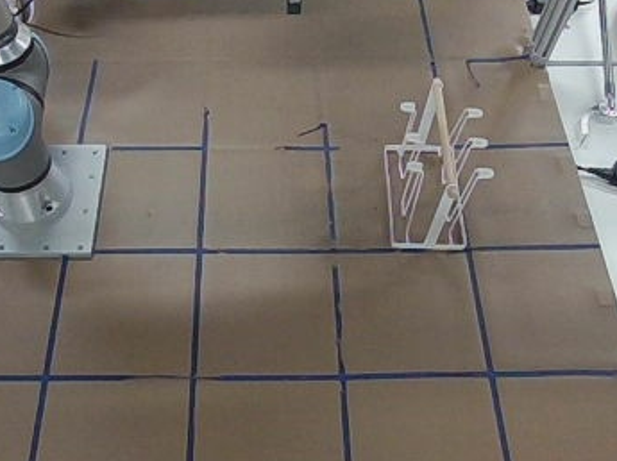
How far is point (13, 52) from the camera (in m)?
1.065
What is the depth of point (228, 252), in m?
1.182
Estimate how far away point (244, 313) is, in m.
1.120
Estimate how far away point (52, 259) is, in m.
1.178
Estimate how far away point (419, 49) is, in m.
1.441
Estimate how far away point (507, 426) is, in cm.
102.0
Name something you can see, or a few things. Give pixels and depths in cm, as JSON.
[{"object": "white wire cup rack", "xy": [431, 181], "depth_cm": 123.4}, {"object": "metal grabber tool", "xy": [610, 108], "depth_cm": 143.3}]
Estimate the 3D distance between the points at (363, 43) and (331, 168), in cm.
36.4
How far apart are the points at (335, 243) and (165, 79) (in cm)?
53.3
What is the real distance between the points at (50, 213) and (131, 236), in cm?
14.8
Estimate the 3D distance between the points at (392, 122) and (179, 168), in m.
0.438
